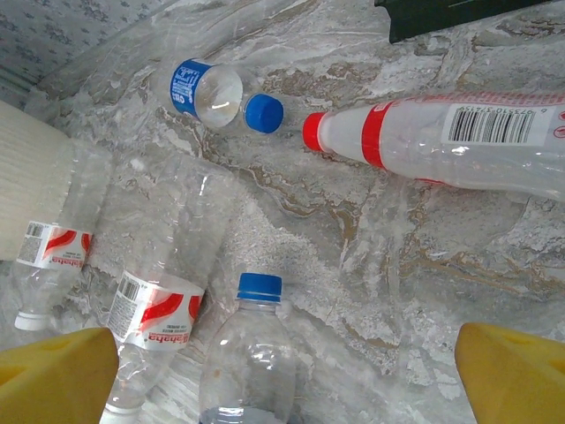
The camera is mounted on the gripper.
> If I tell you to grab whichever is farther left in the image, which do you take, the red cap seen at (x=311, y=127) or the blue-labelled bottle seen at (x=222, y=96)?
the blue-labelled bottle
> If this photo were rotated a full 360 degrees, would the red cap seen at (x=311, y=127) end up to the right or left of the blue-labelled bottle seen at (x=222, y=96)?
right
